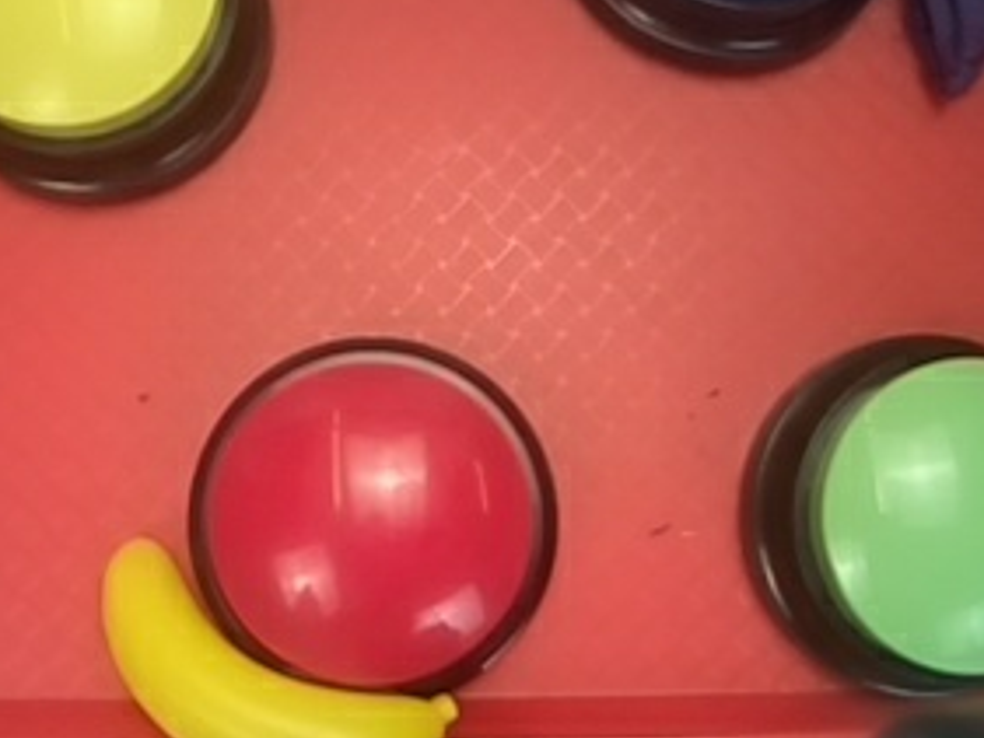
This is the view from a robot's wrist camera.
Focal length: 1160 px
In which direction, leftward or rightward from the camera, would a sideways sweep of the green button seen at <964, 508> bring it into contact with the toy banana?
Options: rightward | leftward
leftward

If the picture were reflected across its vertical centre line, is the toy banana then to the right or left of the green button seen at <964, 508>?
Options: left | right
right

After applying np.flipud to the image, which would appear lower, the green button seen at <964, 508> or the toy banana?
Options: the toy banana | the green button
the green button

